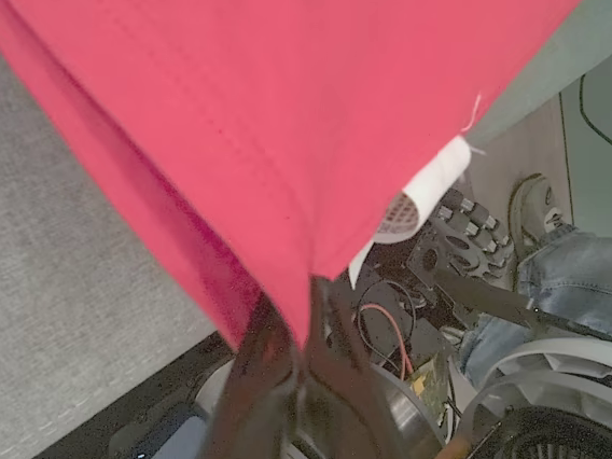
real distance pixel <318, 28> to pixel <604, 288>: 33.0 inches.
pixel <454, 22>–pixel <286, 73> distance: 2.8 inches.
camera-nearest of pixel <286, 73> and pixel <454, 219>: Pixel <286, 73>.
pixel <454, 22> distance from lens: 6.9 inches.
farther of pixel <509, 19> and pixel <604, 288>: Pixel <604, 288>.
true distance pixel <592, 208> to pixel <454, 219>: 25.9 inches.
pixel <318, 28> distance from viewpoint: 5.7 inches.
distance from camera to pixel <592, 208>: 42.5 inches.
